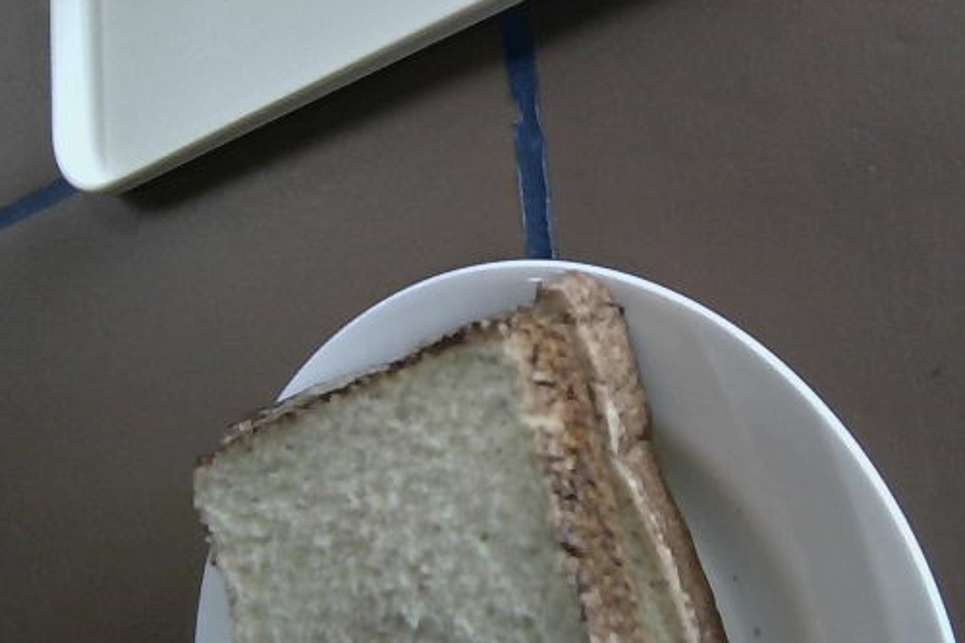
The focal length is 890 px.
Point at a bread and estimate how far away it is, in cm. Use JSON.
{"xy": [475, 616], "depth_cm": 16.9}
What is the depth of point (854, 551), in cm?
16.8
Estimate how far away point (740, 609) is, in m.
0.191
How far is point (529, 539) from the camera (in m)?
0.164
